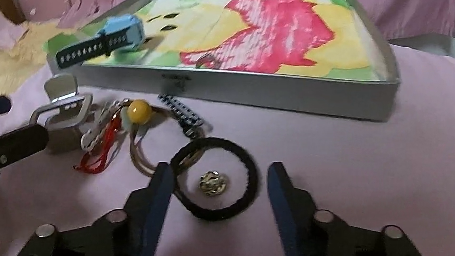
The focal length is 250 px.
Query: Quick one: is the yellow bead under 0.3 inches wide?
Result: no
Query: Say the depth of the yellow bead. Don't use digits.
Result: seven inches
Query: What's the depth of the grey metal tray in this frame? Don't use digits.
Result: six inches
